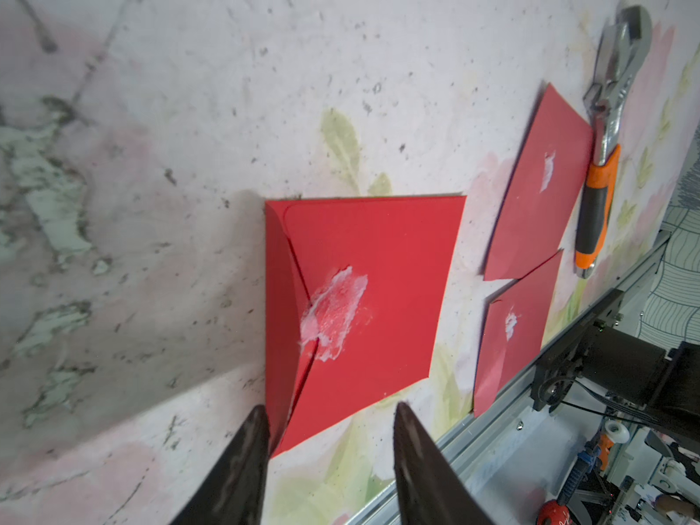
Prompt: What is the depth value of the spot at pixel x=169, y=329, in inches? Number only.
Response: 4

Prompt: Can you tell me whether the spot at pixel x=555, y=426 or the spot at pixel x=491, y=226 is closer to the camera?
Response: spot at pixel x=491, y=226

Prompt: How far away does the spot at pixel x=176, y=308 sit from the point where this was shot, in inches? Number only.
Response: 4

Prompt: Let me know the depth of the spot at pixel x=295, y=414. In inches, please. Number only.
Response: 5

